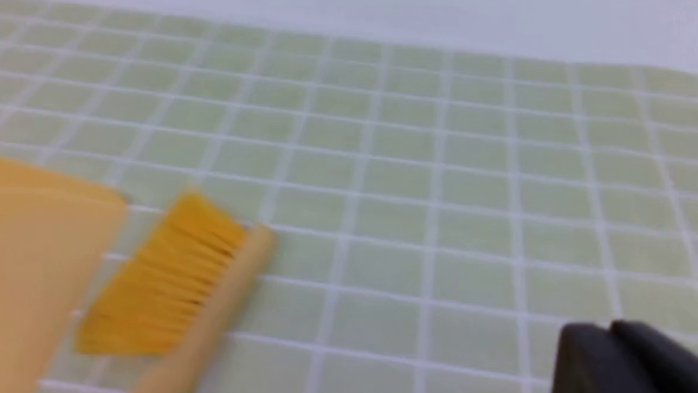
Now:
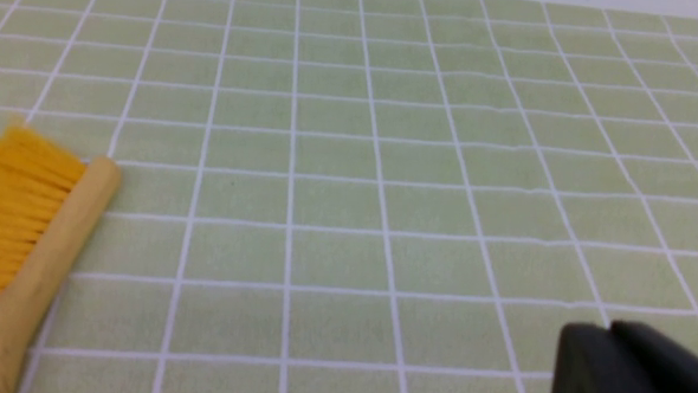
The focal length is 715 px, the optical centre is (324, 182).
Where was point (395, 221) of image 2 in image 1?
[532, 306]
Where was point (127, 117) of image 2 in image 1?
[283, 182]
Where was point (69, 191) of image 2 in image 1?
[232, 255]
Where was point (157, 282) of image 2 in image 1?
[302, 348]
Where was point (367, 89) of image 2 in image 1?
[510, 162]
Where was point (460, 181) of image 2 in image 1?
[603, 268]
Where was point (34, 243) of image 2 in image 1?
[200, 304]
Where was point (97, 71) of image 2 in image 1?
[258, 135]
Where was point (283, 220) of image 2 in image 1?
[420, 294]
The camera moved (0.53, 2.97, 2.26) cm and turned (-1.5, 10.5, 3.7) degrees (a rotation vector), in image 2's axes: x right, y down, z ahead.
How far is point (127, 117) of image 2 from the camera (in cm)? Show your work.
Same point in image 1: (283, 182)
Lens distortion: small
Corrected for the turn = (283, 182) rotated by (1.5, -10.5, -3.7) degrees = (148, 170)
Disparity in y = 170 - 117 = 53 px
Pixels from centre = 170 - 182 = -12 px
Depth = (focal length * move down - pixels from centre * move ahead) / disparity = (715 * 2.97 - (-12) * 2.26) / 53 = (2123.55 - (-27.12)) / 53 = 2150.67 / 53 = 40.6 cm
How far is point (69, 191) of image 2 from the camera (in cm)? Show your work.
Same point in image 1: (232, 255)
Lens distortion: small
Corrected for the turn = (232, 255) rotated by (1.5, -10.5, -3.7) degrees = (99, 249)
Disparity in y = 249 - 191 = 58 px
Pixels from centre = 249 - 182 = 67 px
Depth = (focal length * move down - pixels from centre * move ahead) / disparity = (715 * 2.97 - 67 * 2.26) / 58 = (2123.55 - 151.42) / 58 = 1972.13 / 58 = 34.0 cm
